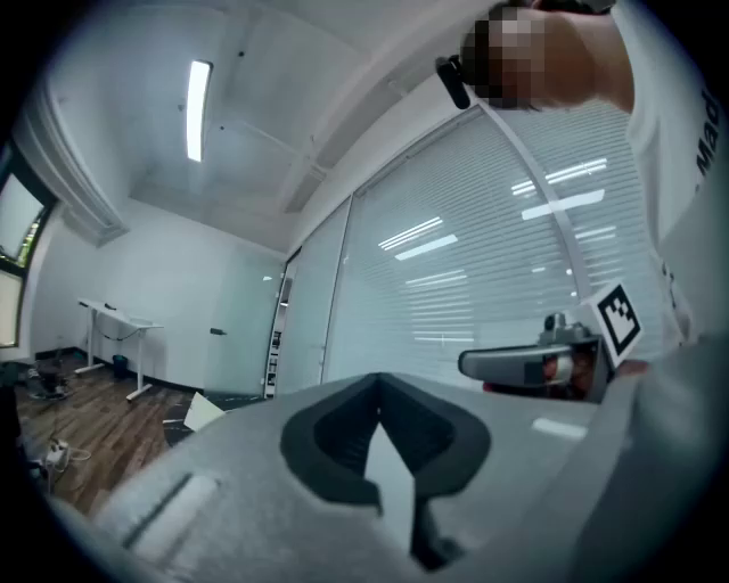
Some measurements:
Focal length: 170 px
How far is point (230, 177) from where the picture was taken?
Looks like 2.046m.
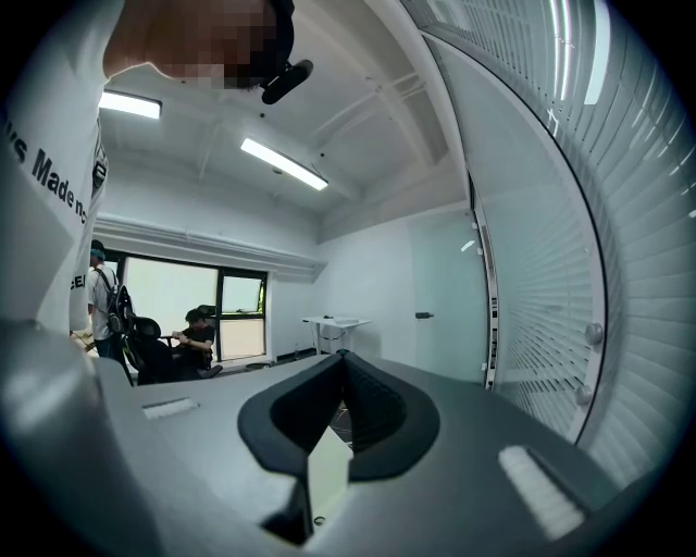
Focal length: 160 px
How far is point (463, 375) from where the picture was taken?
Looks like 1.493m.
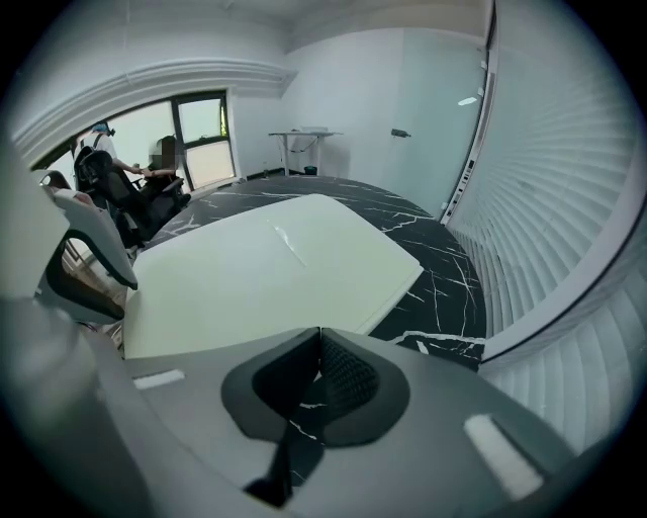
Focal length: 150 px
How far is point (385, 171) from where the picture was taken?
Looks like 1.676m.
